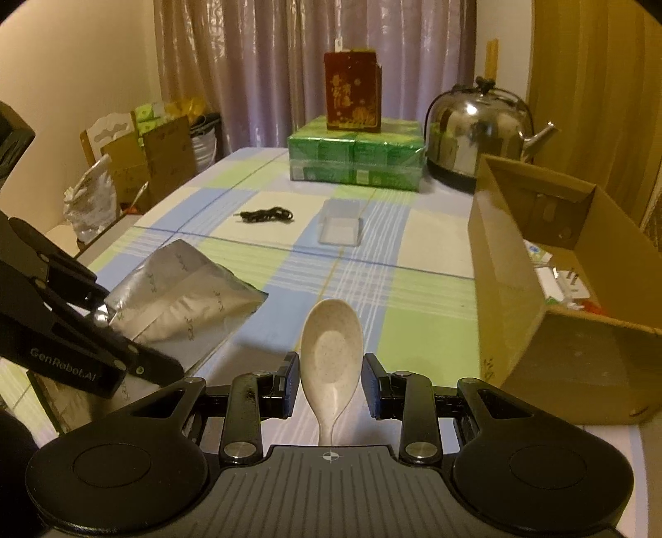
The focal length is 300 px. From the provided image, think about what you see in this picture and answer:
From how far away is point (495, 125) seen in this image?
0.486 metres

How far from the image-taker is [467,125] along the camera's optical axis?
510mm

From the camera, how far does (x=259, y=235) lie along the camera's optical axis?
1.495ft

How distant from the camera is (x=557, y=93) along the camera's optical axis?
475 mm

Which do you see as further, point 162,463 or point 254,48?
point 254,48

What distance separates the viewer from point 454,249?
0.417 metres

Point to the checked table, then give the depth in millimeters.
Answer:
(414,290), 355 millimeters

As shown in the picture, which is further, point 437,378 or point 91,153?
point 91,153

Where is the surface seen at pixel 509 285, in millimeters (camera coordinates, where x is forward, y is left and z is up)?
(220, -145, 2)

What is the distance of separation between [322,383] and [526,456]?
0.102 m

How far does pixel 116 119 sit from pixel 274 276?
4.924 ft

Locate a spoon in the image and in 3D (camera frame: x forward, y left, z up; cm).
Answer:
(331, 352), at (14.8, -0.1, -3.1)

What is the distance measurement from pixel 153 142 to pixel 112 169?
0.224 meters

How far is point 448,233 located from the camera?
450mm

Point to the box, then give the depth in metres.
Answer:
(517,269), 0.203 metres

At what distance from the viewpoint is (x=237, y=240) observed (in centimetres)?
44.6

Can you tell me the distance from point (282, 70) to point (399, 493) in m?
1.679

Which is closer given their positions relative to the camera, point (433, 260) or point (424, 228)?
point (433, 260)

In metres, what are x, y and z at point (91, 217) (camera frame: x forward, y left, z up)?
(0.928, 0.925, 0.271)

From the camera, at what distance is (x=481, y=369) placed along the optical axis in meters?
0.256
